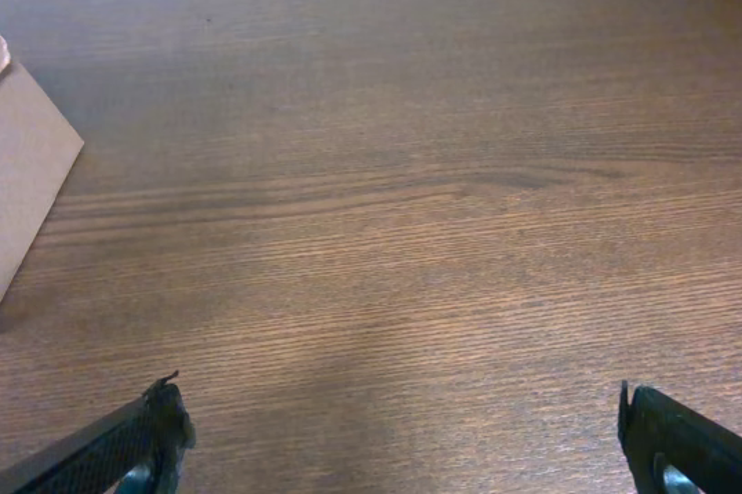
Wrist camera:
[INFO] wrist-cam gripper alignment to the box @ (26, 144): Left: 201 mm, up: 22 mm.
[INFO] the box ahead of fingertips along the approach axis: 161 mm.
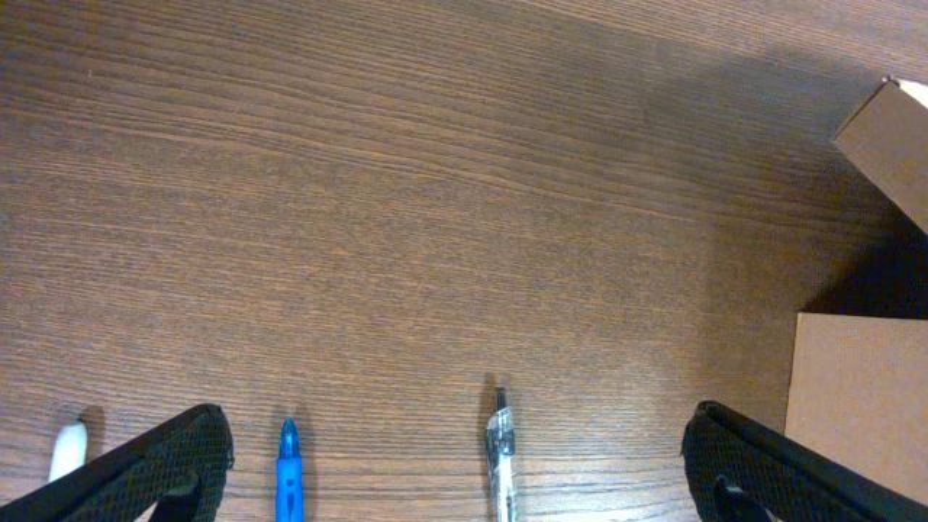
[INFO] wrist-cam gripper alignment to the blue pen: Left: 80 mm, down: 102 mm.
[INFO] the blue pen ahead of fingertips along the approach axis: 82 mm.
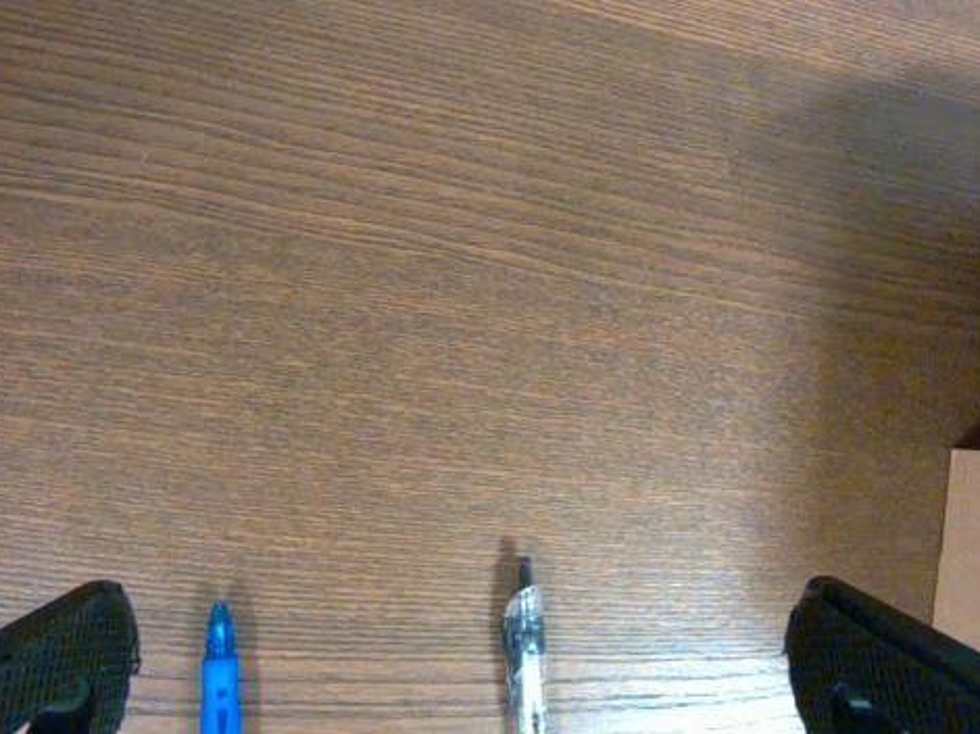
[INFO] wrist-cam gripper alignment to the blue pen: Left: 80 mm, down: 103 mm.
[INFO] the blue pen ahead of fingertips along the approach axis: 82 mm.
